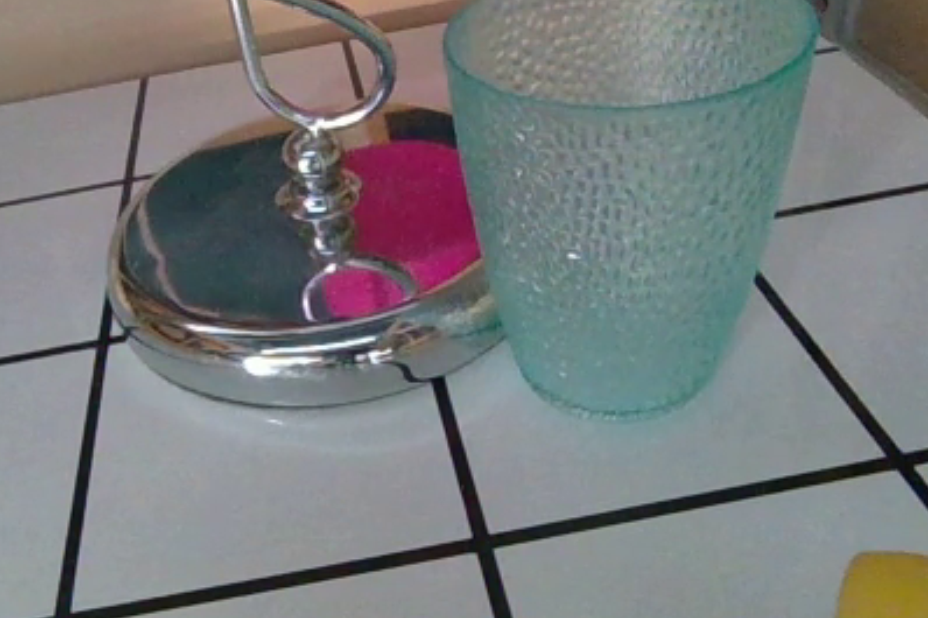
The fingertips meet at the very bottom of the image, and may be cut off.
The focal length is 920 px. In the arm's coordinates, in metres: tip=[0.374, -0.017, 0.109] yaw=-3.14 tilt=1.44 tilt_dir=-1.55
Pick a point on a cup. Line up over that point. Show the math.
Cup: pixel (616, 220)
Where the gripper would land: below the image
Offset right in the image ≈ 0.050 m
Offset up in the image ≈ 0.111 m
Image right, in the arm's axes = (cos(yaw), sin(yaw)) = (cos(-3.14), sin(-3.14)) = (-1.000, -0.002)
Image up, in the arm's axes = (-sin(yaw), cos(yaw)) = (0.002, -1.000)
Move = offset right × image right + offset up × image up = 0.050 × (-1.000, -0.002) + 0.111 × (0.002, -1.000) = (-0.050, -0.111) m
Target = tip + move = (0.374, -0.017) + (-0.050, -0.111) = (0.324, -0.128) m
Distance to move = √((-0.050)² + (-0.111)²) = 0.122 m
Already lined up (within 0.02 m)? 0.122 ≥ 0.02, so no
